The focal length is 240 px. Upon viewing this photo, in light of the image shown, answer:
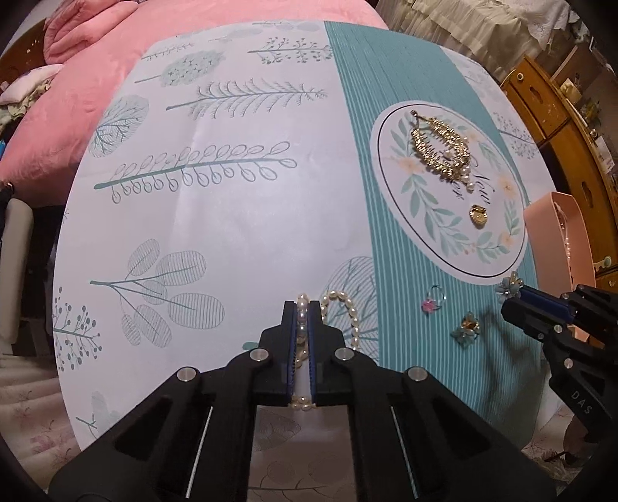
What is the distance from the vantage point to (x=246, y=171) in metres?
0.168

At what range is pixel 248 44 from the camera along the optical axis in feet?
0.750

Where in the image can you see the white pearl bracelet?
(344,305)

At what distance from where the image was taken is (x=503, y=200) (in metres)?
0.182

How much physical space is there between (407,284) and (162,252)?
17.3cm

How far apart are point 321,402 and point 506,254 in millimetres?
217

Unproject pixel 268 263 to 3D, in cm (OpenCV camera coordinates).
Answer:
(-2.2, 1.3, 15.0)

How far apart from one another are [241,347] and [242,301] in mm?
30

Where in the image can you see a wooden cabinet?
(559, 127)

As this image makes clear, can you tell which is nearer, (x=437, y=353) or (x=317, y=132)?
(x=437, y=353)

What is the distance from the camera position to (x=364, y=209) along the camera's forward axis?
0.165 meters

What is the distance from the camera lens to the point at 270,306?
0.142 metres

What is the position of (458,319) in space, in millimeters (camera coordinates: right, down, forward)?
(118, 58, 146)

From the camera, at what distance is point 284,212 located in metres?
0.160

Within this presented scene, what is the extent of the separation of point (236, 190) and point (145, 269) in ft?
0.291

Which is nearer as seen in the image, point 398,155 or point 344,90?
point 398,155

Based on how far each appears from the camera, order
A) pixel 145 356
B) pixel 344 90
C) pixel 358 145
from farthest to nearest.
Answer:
pixel 344 90, pixel 358 145, pixel 145 356

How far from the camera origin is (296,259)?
0.152 meters

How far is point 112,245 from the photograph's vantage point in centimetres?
14.5
